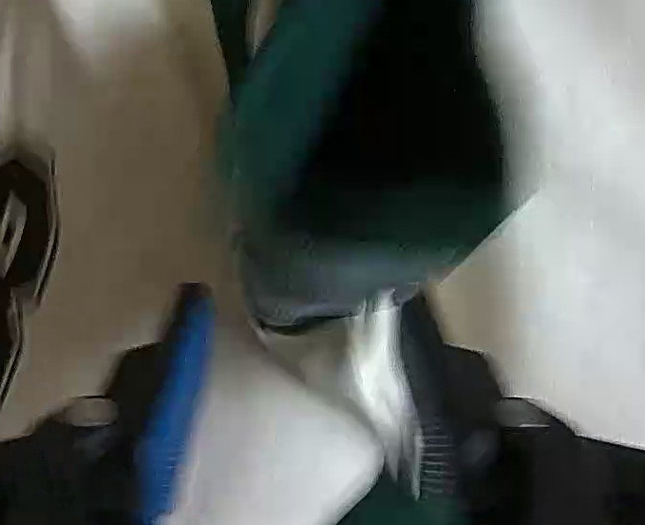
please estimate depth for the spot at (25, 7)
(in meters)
Close to 0.125 m.
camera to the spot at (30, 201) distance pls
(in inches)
5.0 in or so.
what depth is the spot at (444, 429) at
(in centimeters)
Maybe 7.9 cm.
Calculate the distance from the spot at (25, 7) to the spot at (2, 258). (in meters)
roughly 0.064 m
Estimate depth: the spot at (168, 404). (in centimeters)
I'd estimate 8.3 cm.
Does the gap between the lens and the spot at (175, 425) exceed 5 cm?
yes
